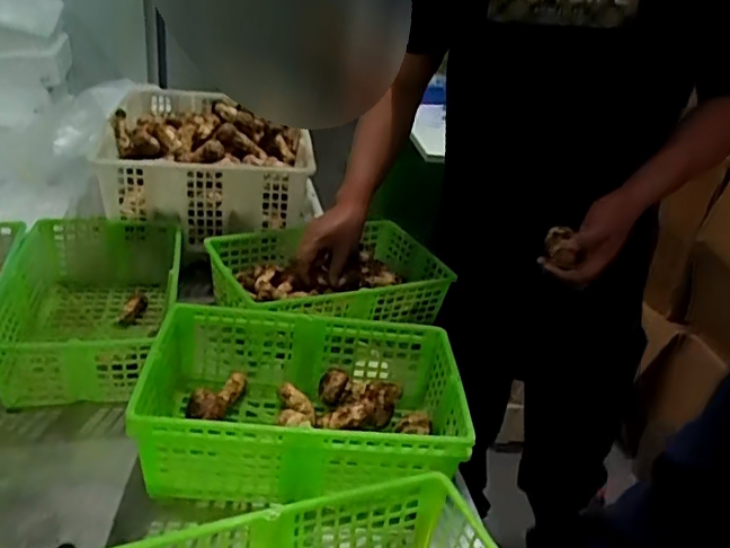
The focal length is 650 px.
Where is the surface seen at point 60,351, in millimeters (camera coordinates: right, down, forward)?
(-336, 85, 719)

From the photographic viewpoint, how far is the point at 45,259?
96.9cm

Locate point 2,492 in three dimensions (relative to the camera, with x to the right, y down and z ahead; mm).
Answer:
(-373, 224, 672)

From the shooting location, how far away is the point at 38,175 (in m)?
1.898

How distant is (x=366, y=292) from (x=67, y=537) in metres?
0.458

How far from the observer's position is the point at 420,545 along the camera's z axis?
63.8 centimetres

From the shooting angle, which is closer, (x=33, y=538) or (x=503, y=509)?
(x=33, y=538)

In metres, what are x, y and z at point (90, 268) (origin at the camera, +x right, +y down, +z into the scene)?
(-0.420, -0.008, 1.000)

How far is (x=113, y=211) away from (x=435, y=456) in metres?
0.639

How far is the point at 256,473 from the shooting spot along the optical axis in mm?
657

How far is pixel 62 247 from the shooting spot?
0.973 metres

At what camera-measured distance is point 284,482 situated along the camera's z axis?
0.667 m

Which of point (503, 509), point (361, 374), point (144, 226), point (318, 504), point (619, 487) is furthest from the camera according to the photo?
point (619, 487)

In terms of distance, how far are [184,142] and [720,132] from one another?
0.804m

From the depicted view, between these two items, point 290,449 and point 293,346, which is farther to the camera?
point 293,346

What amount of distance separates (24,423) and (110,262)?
308 millimetres

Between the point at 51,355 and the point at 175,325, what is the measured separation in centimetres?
13.4

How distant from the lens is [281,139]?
1143 millimetres

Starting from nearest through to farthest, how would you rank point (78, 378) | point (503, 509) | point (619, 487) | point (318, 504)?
1. point (318, 504)
2. point (78, 378)
3. point (503, 509)
4. point (619, 487)

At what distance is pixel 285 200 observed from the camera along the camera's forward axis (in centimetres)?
100.8

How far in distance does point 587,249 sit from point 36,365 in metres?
0.638

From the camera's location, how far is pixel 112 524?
0.645 m

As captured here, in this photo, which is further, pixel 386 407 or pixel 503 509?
pixel 503 509
